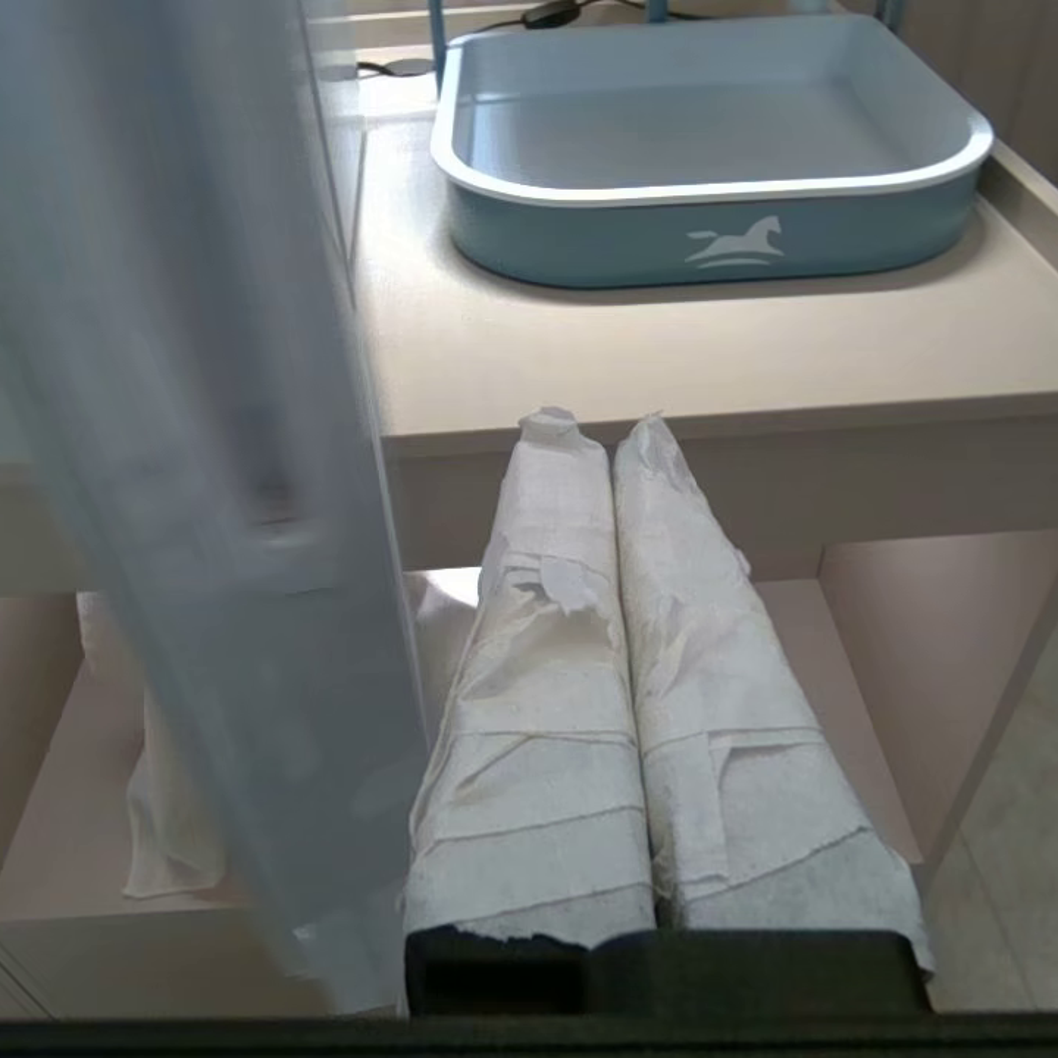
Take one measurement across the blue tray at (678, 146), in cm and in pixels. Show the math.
Actual size ≈ 34.0 cm
Edges: (434, 159), (992, 130)
Size in the image = √((992 − 434)² + (159 − 130)²) = 559 px
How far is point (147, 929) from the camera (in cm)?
84.0
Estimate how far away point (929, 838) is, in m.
0.802
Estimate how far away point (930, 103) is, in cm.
65.0
